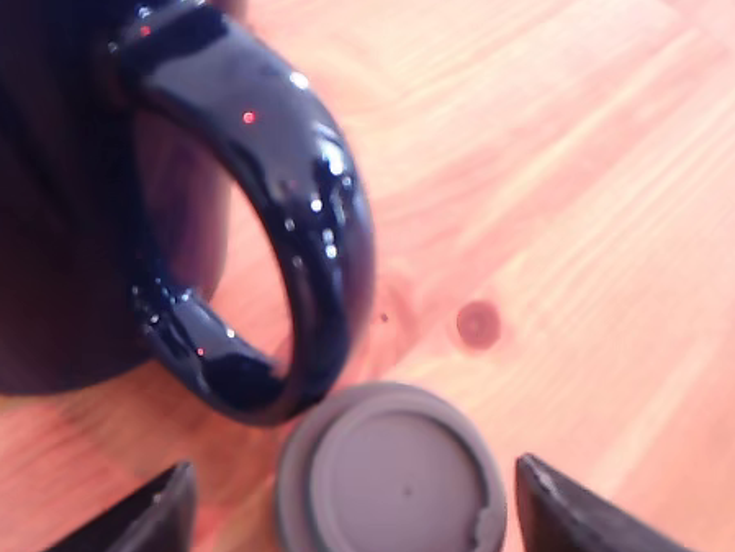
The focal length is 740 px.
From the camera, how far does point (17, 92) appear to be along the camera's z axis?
0.270ft

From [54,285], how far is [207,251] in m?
0.04

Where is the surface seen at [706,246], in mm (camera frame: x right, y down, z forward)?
(91, -8, 206)

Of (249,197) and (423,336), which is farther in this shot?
(423,336)

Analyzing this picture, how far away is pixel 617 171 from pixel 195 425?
0.452 ft

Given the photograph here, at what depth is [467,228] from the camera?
0.19 metres

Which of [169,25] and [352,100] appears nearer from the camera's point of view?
[169,25]

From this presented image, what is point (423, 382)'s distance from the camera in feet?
0.54

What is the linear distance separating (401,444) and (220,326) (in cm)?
5.0

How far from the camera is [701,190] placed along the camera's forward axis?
0.22 metres

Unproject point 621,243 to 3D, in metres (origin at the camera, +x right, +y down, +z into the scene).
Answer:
(0.066, -0.008, 0.200)

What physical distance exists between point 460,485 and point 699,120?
17.0 centimetres

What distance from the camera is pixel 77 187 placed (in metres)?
0.10

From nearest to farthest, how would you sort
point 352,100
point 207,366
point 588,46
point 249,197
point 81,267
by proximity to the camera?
point 249,197, point 81,267, point 207,366, point 352,100, point 588,46

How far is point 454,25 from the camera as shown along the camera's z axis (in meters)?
0.23

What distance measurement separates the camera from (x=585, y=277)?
191 millimetres

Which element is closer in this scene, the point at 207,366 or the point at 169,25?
the point at 169,25

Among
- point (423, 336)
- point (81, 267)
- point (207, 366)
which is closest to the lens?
point (81, 267)

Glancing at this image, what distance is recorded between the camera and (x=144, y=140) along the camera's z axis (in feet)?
0.33

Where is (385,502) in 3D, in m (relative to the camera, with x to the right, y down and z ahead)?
(0.003, 0.033, 0.105)

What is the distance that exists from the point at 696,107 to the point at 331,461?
7.31 inches

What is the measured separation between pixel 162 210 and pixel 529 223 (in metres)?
0.11

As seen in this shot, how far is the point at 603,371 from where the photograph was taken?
0.18 meters
